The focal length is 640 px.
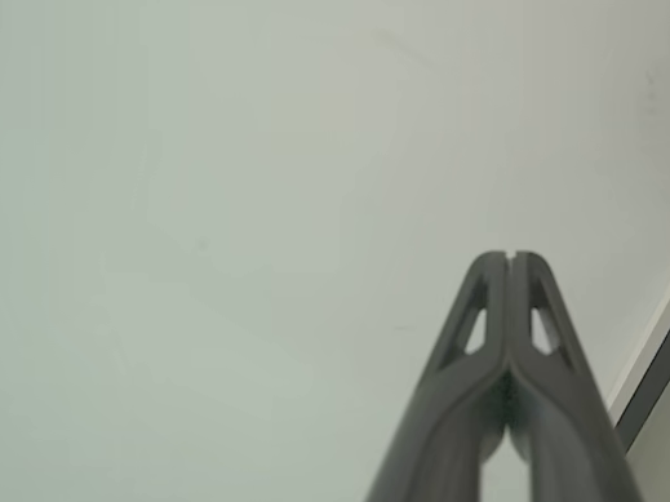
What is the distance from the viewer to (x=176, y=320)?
79.5 centimetres

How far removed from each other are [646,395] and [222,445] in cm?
55.7

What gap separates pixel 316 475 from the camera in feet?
2.912

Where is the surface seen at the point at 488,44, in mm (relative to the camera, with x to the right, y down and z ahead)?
(148, -209, 610)

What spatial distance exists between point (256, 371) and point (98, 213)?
0.248 m

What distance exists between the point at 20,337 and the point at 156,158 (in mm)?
282

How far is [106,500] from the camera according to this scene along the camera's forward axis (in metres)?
0.933

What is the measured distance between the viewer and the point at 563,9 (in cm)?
58.5

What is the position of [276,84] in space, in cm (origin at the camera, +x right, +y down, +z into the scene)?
(-5.6, -16.6, 65.7)

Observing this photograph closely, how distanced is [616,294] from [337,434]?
0.403 m

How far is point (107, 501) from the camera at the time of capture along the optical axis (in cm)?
93.3

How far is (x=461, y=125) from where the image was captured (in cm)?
65.1

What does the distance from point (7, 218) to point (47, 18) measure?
21.8cm

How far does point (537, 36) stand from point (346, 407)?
510 millimetres

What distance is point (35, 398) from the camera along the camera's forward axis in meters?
0.862

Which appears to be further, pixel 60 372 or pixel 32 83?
pixel 60 372

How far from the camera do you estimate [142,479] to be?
0.910m

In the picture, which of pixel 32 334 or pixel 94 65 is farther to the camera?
pixel 32 334

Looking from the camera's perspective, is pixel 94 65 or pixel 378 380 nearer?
pixel 94 65

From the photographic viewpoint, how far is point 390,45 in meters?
0.624

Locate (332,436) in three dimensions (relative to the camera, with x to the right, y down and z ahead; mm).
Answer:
(-3, 241, 855)
